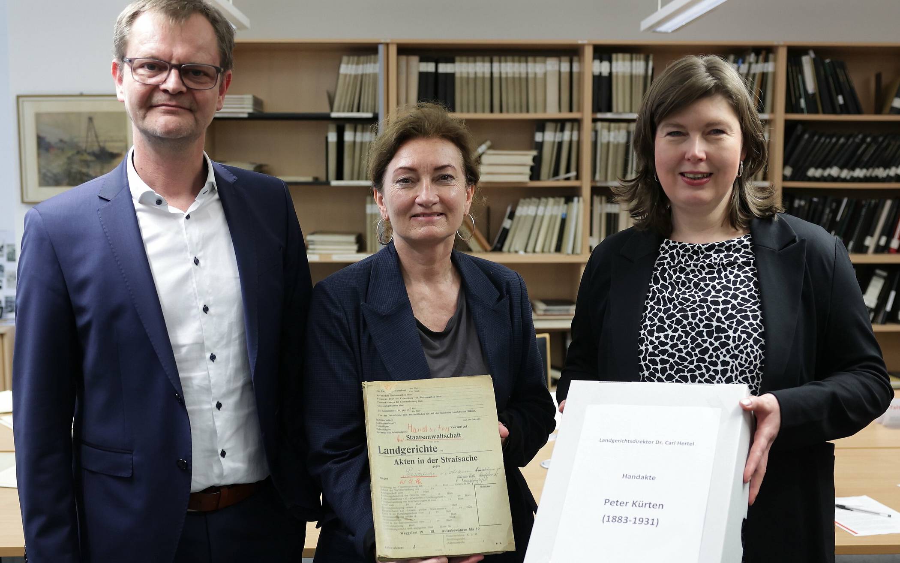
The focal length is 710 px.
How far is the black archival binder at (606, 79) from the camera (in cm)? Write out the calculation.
Edges: (607, 54), (605, 111)
True size ≈ 38.1 cm
Apparent size = √((607 - 605)² + (111 - 54)²) = 57 px
Distance = focal length × true size / apparent size = 710 × 38.1 / 57 = 474.6 cm
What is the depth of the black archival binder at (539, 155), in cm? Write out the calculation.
Edges: (540, 123), (535, 180)
True size ≈ 39.0 cm
Apparent size = √((540 - 535)² + (180 - 123)²) = 57 px
Distance = focal length × true size / apparent size = 710 × 39.0 / 57 = 485.8 cm
